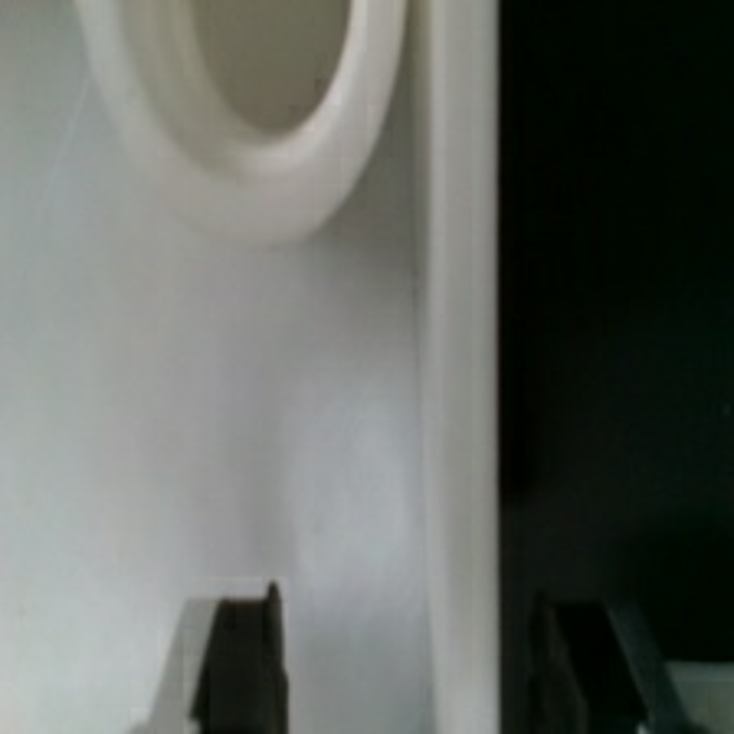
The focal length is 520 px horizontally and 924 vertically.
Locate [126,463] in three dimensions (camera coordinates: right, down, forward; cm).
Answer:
(-4.2, 1.0, 8.8)

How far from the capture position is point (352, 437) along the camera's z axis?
0.294ft

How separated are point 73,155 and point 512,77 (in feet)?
0.224

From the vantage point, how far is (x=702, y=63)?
0.275ft

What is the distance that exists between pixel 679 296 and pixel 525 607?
4.2 centimetres

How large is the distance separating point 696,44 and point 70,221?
10.0 cm

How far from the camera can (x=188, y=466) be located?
0.089m

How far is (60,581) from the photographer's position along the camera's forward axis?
0.302 feet

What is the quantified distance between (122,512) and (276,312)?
3.4 centimetres

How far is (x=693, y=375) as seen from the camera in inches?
3.70

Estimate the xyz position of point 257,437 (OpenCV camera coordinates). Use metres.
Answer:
(-0.020, 0.007, 0.089)

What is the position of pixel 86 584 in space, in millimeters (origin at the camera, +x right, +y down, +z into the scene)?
(-51, 22, 92)

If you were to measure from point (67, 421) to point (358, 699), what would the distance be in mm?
59

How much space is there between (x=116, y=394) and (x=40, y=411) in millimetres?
12

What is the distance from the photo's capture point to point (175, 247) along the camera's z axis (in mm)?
82

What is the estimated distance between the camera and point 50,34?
0.076 meters

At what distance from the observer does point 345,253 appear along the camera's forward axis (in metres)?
0.084

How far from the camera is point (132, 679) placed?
9.7cm
